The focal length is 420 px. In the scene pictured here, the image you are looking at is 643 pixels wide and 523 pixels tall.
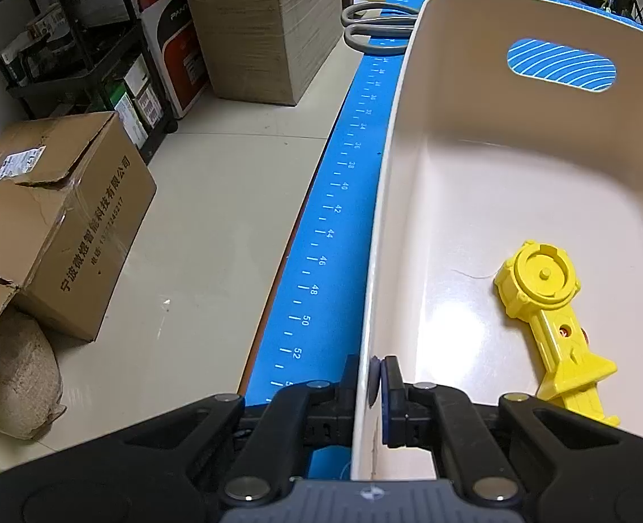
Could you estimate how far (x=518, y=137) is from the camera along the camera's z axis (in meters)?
0.279

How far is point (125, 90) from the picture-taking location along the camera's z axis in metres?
0.805

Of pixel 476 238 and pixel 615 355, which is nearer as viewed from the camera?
pixel 615 355

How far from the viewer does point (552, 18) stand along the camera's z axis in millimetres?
204

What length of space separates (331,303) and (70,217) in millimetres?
598

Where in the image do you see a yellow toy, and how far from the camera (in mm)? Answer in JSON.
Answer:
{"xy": [548, 308], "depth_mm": 200}

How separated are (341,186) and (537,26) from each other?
0.556 feet

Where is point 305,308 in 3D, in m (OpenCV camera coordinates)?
(-0.009, 0.027, 0.241)

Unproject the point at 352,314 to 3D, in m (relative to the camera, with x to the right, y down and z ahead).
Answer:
(0.017, 0.029, 0.236)

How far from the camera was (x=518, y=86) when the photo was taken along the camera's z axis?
24.9 centimetres

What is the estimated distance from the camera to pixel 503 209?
262 millimetres

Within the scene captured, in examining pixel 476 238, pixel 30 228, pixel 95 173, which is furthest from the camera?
pixel 95 173

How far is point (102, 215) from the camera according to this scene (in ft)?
2.364

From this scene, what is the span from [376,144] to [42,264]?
0.575m

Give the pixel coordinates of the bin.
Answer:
[392,189]

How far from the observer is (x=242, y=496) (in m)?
0.056

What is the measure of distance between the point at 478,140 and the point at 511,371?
170 millimetres

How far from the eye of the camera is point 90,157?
26.14 inches

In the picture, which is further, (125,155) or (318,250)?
(125,155)
